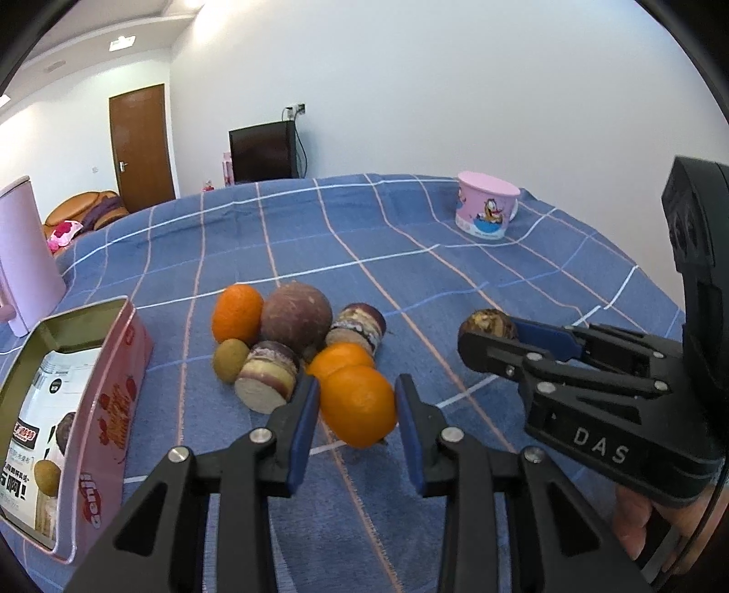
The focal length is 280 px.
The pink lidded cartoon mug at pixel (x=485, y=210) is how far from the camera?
35.2 centimeters
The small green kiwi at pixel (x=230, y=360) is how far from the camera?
15.5 centimeters
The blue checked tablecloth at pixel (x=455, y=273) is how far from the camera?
27.6 centimeters
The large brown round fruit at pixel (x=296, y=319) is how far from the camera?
16.4 centimeters
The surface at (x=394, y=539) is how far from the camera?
9.5 centimeters
